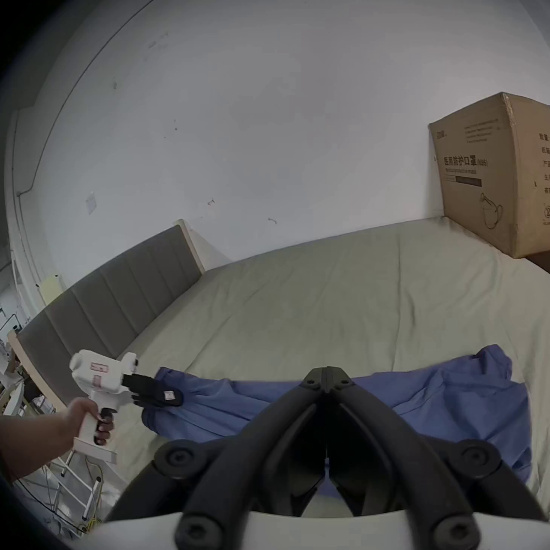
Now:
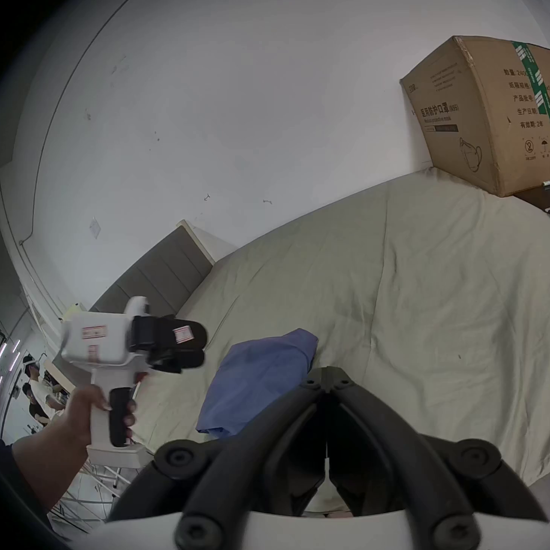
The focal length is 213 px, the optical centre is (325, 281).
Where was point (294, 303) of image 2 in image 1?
[296, 340]
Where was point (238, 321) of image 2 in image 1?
[227, 347]
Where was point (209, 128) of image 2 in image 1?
[230, 131]
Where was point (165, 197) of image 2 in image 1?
[169, 191]
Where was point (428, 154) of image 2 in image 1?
[441, 202]
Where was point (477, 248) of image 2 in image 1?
[494, 310]
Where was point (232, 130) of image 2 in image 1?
[253, 138]
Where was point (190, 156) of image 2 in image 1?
[204, 155]
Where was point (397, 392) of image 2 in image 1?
hidden
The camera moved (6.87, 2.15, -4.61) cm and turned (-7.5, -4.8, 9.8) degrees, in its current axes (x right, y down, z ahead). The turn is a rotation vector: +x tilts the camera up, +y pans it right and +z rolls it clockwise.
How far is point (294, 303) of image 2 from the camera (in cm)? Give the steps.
Match in image 1: (296, 340)
Lens distortion: small
With the camera's turn undone = (296, 340) rotated by (7.5, 4.8, -9.8) degrees = (322, 313)
Shift in x = 322 - 294 = 28 px
Pixels from centre = 322 - 325 = -3 px
Depth = (focal length * move right - pixels from centre * move ahead) / shift = (213 * 6.87 - (-3) * (-4.61)) / 28 = (1463.31 - 13.83) / 28 = 1449.48 / 28 = 51.8 cm
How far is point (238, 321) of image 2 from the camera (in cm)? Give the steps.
Match in image 1: (227, 347)
Lens distortion: too large to triangulate
Estimated depth ≈ 57.3 cm
